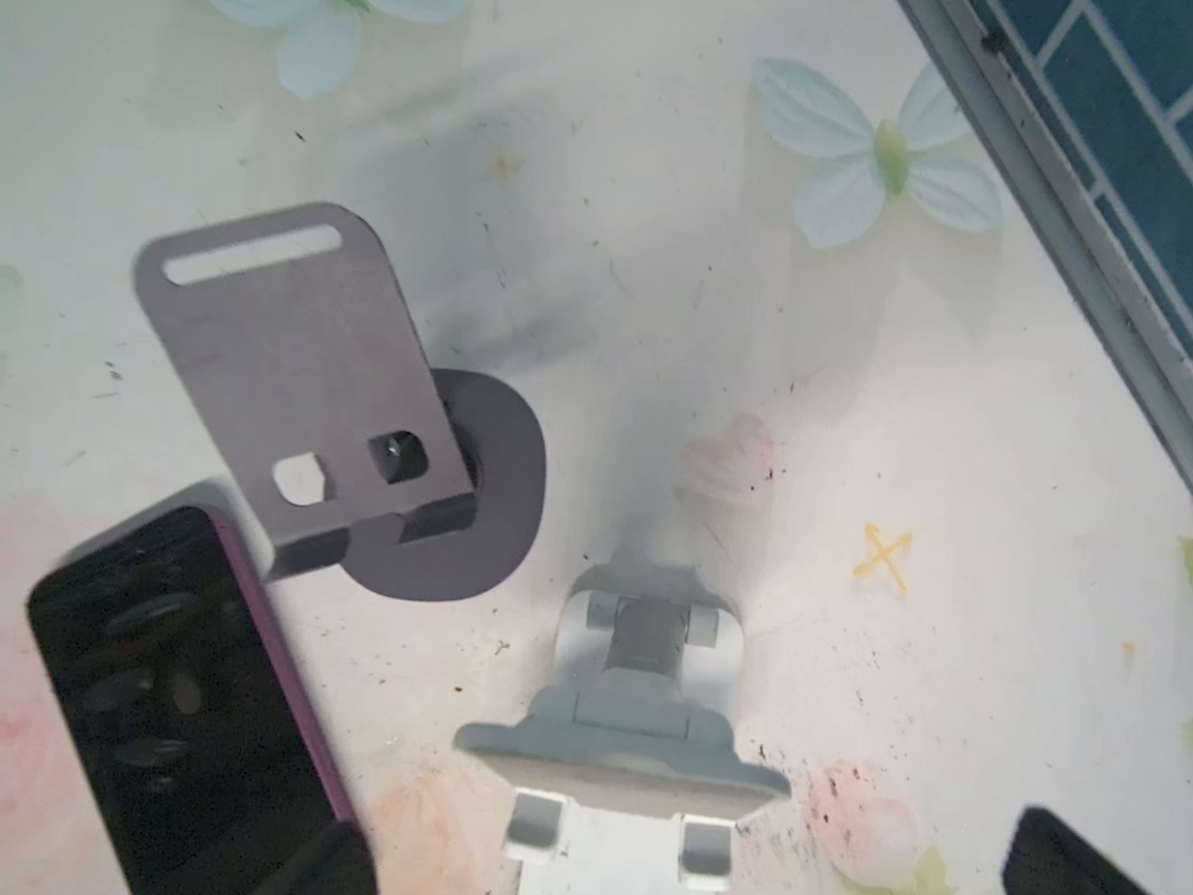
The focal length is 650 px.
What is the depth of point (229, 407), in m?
0.169
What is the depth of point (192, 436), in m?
0.251
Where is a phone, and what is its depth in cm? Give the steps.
Position in the image: (208, 765)
Endpoints: (85, 771), (301, 687)
Apparent size = sqrt((301 - 85)^2 + (771 - 687)^2) = 232 px
True size ≈ 7.6 cm
Distance from the camera = focal length * true size / apparent size = 650 * 7.6 / 232 = 21.3 cm
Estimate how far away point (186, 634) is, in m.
0.229
